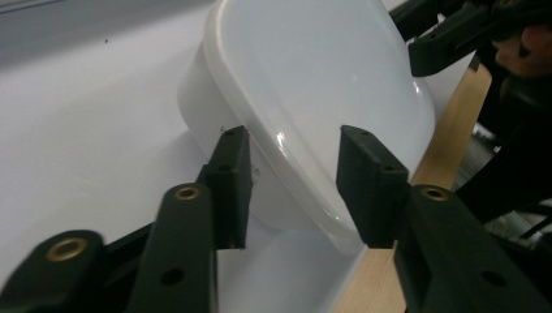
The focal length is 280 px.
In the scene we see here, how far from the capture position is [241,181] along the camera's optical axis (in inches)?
3.35

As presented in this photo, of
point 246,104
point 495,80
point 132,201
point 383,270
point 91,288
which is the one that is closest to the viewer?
point 91,288

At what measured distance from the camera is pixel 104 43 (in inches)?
7.30

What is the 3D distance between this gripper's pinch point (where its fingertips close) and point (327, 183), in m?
0.01

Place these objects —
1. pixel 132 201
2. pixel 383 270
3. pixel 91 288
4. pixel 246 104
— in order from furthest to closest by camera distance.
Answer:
pixel 383 270
pixel 132 201
pixel 246 104
pixel 91 288

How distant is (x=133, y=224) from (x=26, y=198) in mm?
47

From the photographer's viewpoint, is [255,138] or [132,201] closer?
[255,138]

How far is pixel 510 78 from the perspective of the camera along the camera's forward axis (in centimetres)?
32.5

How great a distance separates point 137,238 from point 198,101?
83 millimetres

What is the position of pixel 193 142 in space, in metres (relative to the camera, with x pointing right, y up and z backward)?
(-0.050, 0.008, -0.172)

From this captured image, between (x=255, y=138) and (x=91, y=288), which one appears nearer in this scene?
(x=91, y=288)

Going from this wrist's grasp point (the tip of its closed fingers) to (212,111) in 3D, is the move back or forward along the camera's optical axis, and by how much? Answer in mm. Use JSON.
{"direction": "forward", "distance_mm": 20}

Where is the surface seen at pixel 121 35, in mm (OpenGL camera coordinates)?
(-106, 83, -193)

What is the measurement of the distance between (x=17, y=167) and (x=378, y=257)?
202mm

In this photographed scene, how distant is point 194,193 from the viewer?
0.07 meters

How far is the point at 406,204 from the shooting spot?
74 mm

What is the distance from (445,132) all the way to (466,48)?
167mm

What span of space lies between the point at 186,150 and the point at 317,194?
0.307ft

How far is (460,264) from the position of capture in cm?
5.2

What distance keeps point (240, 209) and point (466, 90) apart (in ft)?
1.30

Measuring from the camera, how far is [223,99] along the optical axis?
0.12 metres

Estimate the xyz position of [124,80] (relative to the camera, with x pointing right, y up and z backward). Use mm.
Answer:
(-96, 48, -177)

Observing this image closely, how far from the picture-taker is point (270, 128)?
10.8cm

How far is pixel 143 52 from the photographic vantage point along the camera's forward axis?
0.19 meters

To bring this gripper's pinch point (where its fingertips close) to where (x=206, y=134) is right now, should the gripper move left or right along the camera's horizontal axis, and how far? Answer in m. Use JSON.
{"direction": "left", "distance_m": 0.047}

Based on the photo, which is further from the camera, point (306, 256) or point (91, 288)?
point (306, 256)

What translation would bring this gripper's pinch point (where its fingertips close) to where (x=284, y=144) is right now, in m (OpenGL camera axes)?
(-0.007, 0.007, 0.002)
